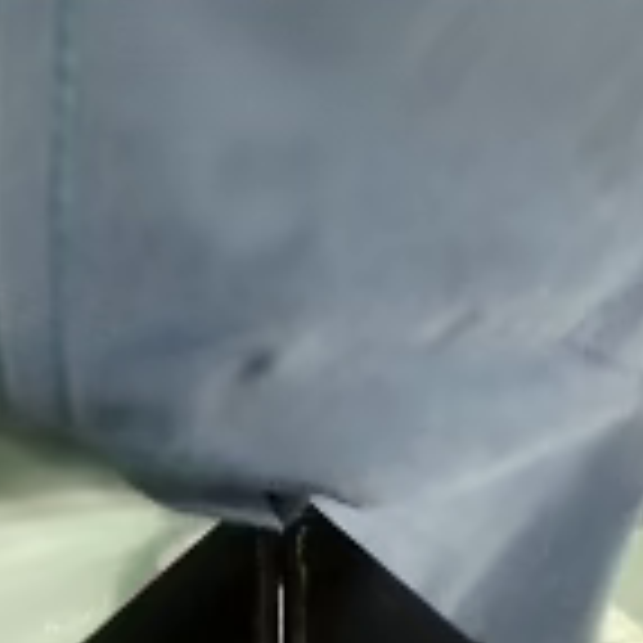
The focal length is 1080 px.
[INFO] point-to-point distance the surface at (83, 523)–the surface at (29, 456): 2.0 centimeters.
[INFO] closer to viewer the surface at (29, 456) vs the surface at (11, 155): The surface at (11, 155).
[INFO] the surface at (20, 231) depth estimate: 12.0 centimeters.
[INFO] depth to the surface at (132, 186): 12.6 centimeters.
